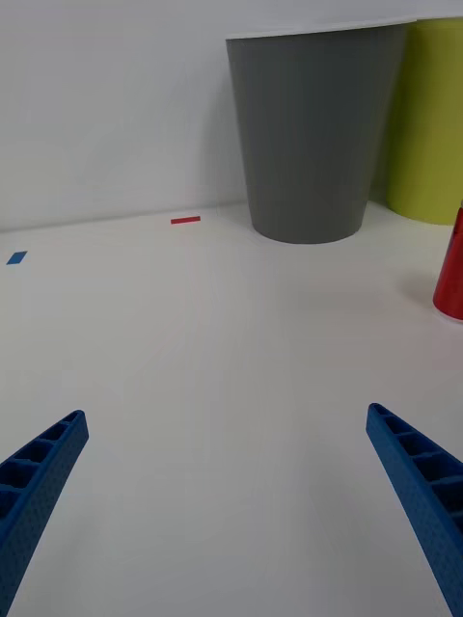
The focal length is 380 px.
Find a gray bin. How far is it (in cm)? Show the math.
Pixel: (313, 135)
Endpoints: (315, 32), (334, 241)
Size in the image = √((334 - 315)² + (241 - 32)²) = 210 px
True size ≈ 22.8 cm
Depth = focal length × true size / size in the image = 380 × 22.8 / 210 = 41.3 cm
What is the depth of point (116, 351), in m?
0.346
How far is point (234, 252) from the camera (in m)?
0.490
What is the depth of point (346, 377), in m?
0.301
